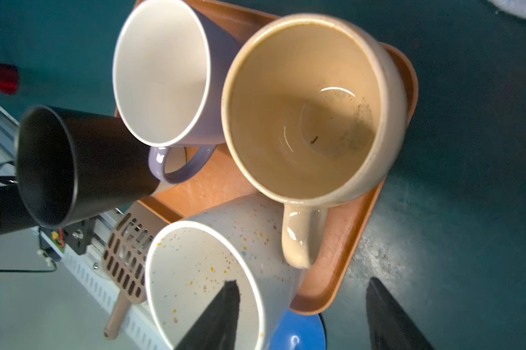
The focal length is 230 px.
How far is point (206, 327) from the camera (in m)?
0.07
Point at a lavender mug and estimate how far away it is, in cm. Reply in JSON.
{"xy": [174, 51], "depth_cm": 17.7}
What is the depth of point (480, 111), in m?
0.16
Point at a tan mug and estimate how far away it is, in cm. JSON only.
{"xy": [315, 104], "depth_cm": 19.6}
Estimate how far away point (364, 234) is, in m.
0.19
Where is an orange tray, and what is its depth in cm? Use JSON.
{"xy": [219, 183], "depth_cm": 24.1}
